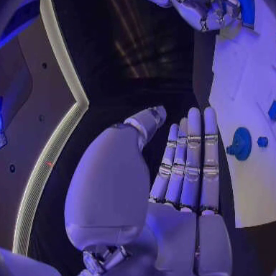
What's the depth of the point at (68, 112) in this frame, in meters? About 1.104 meters
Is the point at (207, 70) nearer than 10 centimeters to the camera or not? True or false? False
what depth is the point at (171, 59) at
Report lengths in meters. About 0.845 meters
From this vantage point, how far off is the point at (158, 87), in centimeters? About 112.0 centimeters
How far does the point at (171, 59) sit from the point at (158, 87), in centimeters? About 31.9 centimeters
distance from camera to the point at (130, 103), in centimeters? About 111.3 centimeters
